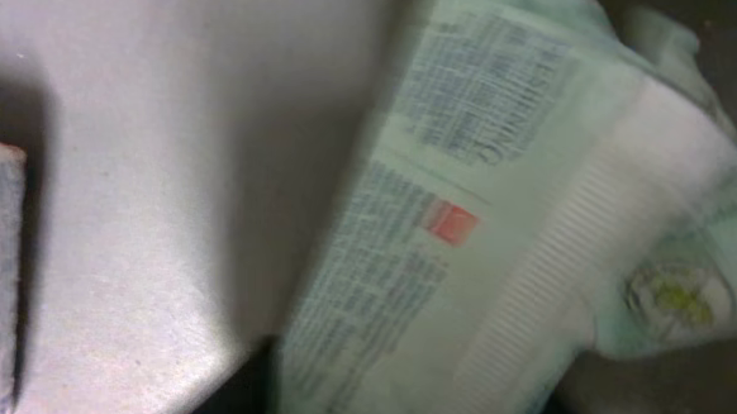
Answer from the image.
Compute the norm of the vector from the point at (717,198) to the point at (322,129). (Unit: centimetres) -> Estimated: 7.1 cm.
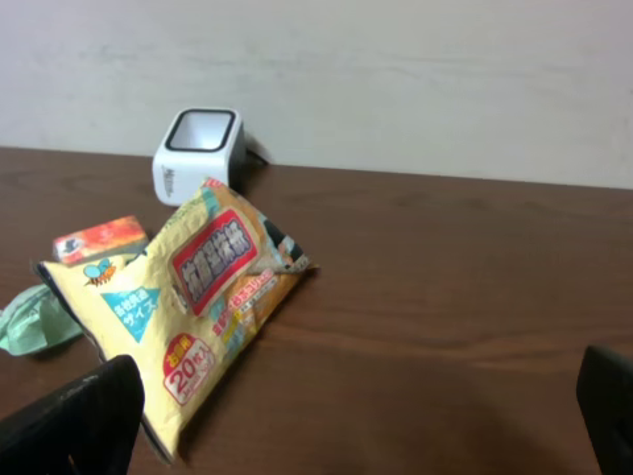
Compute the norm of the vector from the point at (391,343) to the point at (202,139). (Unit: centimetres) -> Estimated: 34.0 cm.
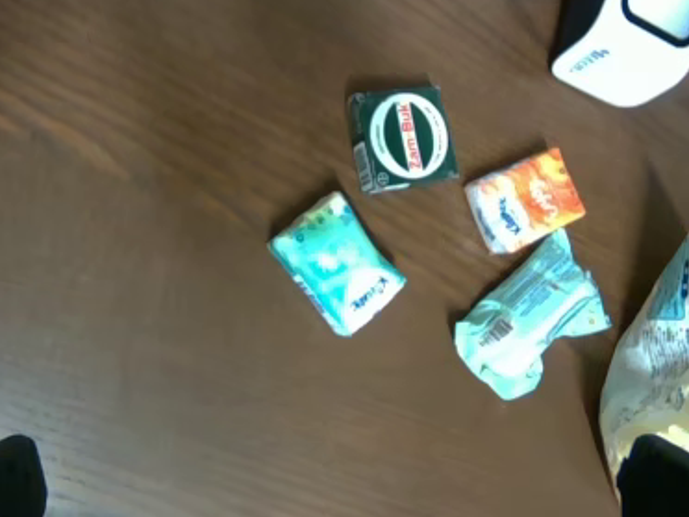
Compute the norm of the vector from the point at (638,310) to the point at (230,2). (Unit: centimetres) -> Estimated: 38.4 cm.
